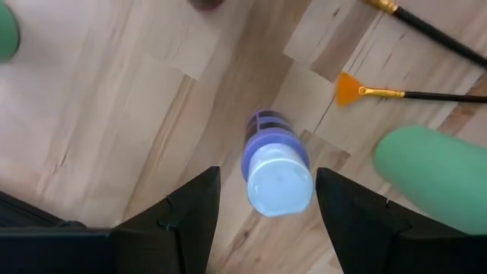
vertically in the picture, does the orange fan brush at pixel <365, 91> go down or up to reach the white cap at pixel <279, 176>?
Down
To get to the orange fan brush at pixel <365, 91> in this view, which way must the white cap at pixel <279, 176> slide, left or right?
Right
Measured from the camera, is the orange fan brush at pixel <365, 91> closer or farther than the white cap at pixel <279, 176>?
Farther
